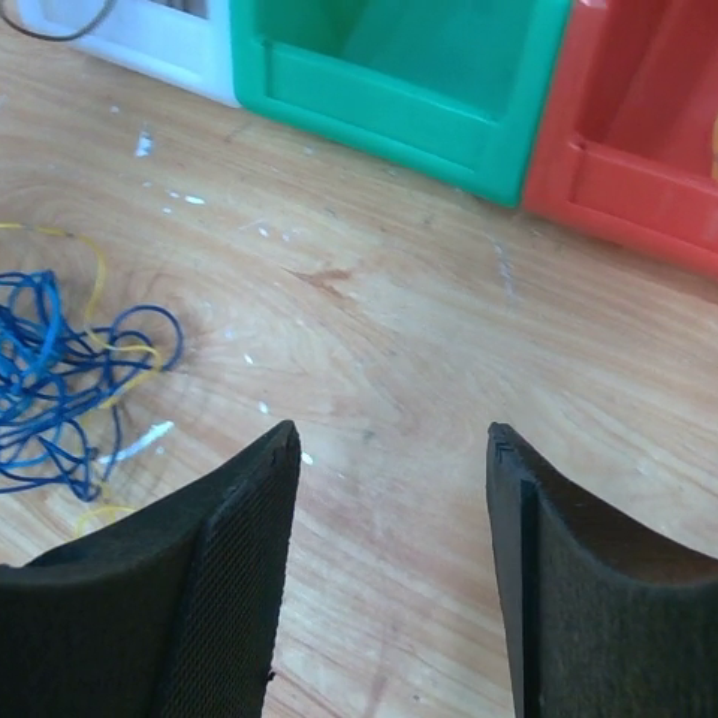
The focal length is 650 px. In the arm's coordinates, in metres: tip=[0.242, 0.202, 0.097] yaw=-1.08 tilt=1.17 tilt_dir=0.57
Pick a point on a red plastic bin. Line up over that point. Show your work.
Red plastic bin: pixel (661, 59)
Spot straight below the gripper: (448, 477)
Error right in the picture ≈ 0.087 m
Error up in the picture ≈ 0.159 m
Picture right, in the arm's axes = (cos(yaw), sin(yaw)) = (cos(-1.08), sin(-1.08)) = (0.471, -0.882)
Picture up, in the arm's axes = (-sin(yaw), cos(yaw)) = (0.882, 0.471)
Move = error right × picture right + error up × picture up = 0.087 × (0.471, -0.882) + 0.159 × (0.882, 0.471) = (0.181, -0.002) m
Target = tip + move = (0.242, 0.202) + (0.181, -0.002) = (0.423, 0.200) m
Distance to move = √(0.181² + (-0.002)²) = 0.181 m
Already lined up (within 0.02 m)? 0.181 ≥ 0.02, so no
